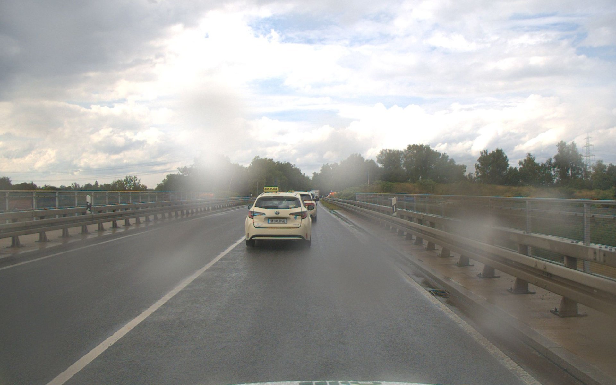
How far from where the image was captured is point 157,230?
778 inches

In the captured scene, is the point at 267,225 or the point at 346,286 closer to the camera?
the point at 346,286

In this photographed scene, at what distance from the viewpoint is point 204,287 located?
810cm

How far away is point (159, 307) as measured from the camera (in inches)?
270

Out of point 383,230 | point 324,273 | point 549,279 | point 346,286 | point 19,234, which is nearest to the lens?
point 549,279

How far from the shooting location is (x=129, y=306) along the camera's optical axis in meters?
6.70

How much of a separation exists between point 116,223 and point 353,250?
10.3 metres

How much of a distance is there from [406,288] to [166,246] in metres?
8.25

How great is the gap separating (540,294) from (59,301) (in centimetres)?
658

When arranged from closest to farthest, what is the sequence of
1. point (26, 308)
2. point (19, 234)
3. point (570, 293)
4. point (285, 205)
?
1. point (570, 293)
2. point (26, 308)
3. point (19, 234)
4. point (285, 205)

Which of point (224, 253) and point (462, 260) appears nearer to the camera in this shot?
point (462, 260)

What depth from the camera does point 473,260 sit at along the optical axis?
10418 millimetres

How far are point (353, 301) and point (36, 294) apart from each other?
15.1ft

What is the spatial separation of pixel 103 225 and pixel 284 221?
8237mm

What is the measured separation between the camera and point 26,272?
9.66m

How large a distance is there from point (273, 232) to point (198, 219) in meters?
15.4

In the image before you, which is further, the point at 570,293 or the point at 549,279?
the point at 549,279

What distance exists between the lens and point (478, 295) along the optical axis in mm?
7284

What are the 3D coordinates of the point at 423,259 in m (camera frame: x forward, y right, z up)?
(11.26, 2.41, -1.45)

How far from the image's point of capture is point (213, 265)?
10697 millimetres

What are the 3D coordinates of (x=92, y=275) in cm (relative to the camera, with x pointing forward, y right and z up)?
(916, -390, -145)

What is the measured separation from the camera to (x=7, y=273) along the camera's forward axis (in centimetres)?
940

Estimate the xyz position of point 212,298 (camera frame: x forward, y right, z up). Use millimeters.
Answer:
(7299, -1419, -1462)
